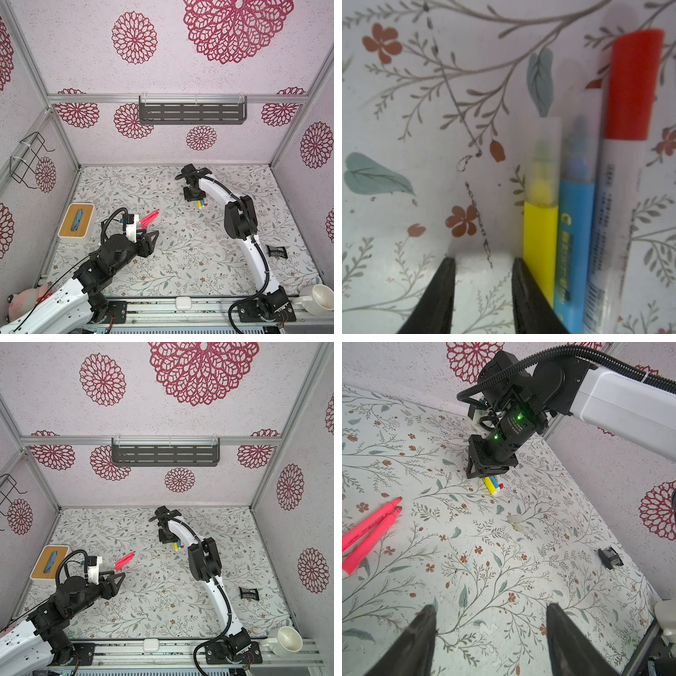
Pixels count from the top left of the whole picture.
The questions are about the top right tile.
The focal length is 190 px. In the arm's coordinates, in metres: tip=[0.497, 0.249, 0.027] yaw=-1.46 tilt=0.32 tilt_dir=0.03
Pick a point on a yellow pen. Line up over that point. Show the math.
Yellow pen: at (540, 231)
Spot straight below the gripper: (481, 263)
Offset right in the picture ≈ 0.027 m
Offset up in the picture ≈ 0.023 m
Picture right, in the arm's axes = (cos(yaw), sin(yaw)) = (cos(-1.46), sin(-1.46)) = (0.111, -0.994)
Picture up, in the arm's axes = (-sin(yaw), cos(yaw)) = (0.994, 0.111)
Move = offset right × picture right + offset up × picture up = 0.027 × (0.111, -0.994) + 0.023 × (0.994, 0.111) = (0.026, -0.024) m
New position = tip + move = (0.497, 0.249) + (0.026, -0.024) = (0.523, 0.225) m
Length of the move = √(0.026² + (-0.024)²) = 0.035 m
Lined up to begin with (within 0.02 m)? 0.035 ≥ 0.02, so no
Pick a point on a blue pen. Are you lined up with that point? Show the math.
Blue pen: at (575, 231)
Spot straight below the gripper: (481, 263)
Offset right in the picture ≈ 0.042 m
Offset up in the picture ≈ 0.024 m
Picture right, in the arm's axes = (cos(yaw), sin(yaw)) = (cos(-1.46), sin(-1.46)) = (0.111, -0.994)
Picture up, in the arm's axes = (-sin(yaw), cos(yaw)) = (0.994, 0.111)
Move = offset right × picture right + offset up × picture up = 0.042 × (0.111, -0.994) + 0.024 × (0.994, 0.111) = (0.029, -0.039) m
New position = tip + move = (0.497, 0.249) + (0.029, -0.039) = (0.526, 0.210) m
Length of the move = √(0.029² + (-0.039)²) = 0.049 m
Lined up (within 0.02 m)? 0.049 ≥ 0.02, so no
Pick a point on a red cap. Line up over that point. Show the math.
Red cap: at (634, 83)
Spot straight below the gripper: (481, 263)
Offset right in the picture ≈ 0.059 m
Offset up in the picture ≈ 0.082 m
Picture right, in the arm's axes = (cos(yaw), sin(yaw)) = (cos(-1.46), sin(-1.46)) = (0.111, -0.994)
Picture up, in the arm's axes = (-sin(yaw), cos(yaw)) = (0.994, 0.111)
Move = offset right × picture right + offset up × picture up = 0.059 × (0.111, -0.994) + 0.082 × (0.994, 0.111) = (0.088, -0.050) m
New position = tip + move = (0.497, 0.249) + (0.088, -0.050) = (0.585, 0.199) m
Length of the move = √(0.088² + (-0.050)²) = 0.101 m
Lined up to begin with (within 0.02 m)? 0.101 ≥ 0.02, so no
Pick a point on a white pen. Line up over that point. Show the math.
White pen: at (621, 202)
Spot straight below the gripper: (481, 263)
Offset right in the picture ≈ 0.059 m
Offset up in the picture ≈ 0.037 m
Picture right, in the arm's axes = (cos(yaw), sin(yaw)) = (cos(-1.46), sin(-1.46)) = (0.111, -0.994)
Picture up, in the arm's axes = (-sin(yaw), cos(yaw)) = (0.994, 0.111)
Move = offset right × picture right + offset up × picture up = 0.059 × (0.111, -0.994) + 0.037 × (0.994, 0.111) = (0.043, -0.055) m
New position = tip + move = (0.497, 0.249) + (0.043, -0.055) = (0.540, 0.194) m
Length of the move = √(0.043² + (-0.055)²) = 0.070 m
Lined up to begin with (within 0.02 m)? 0.070 ≥ 0.02, so no
